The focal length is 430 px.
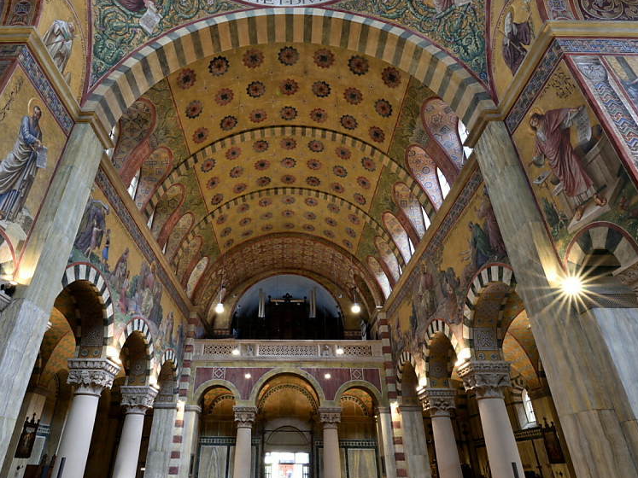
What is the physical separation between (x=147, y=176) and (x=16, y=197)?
614 centimetres

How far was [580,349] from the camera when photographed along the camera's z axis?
18.4 feet

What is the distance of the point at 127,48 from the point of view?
8.47 m

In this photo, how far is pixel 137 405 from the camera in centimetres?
1181

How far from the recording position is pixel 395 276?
16.4m

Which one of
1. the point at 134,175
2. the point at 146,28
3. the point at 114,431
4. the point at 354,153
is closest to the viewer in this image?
the point at 146,28

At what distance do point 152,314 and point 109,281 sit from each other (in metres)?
3.24

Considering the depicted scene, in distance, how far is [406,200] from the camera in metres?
13.7

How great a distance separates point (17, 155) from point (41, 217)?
0.98m

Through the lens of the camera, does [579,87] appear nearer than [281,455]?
Yes

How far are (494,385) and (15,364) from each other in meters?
8.98

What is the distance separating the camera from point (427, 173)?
1226 centimetres

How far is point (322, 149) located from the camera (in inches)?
564

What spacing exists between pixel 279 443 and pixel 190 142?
14791 mm

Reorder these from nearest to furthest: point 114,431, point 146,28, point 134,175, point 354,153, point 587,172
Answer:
point 587,172, point 146,28, point 134,175, point 354,153, point 114,431

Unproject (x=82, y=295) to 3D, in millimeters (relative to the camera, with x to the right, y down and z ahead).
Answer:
(-5230, 1251, 9101)

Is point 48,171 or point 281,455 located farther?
point 281,455

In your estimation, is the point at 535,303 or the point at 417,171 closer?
the point at 535,303

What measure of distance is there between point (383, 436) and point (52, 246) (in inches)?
541

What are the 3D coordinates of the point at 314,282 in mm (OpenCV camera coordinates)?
(-284, 2313, 22676)

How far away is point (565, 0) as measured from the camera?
7.00 m

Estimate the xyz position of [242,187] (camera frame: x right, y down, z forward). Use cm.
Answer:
(-285, -192, 1578)

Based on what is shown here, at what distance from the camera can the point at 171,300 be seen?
48.5 ft
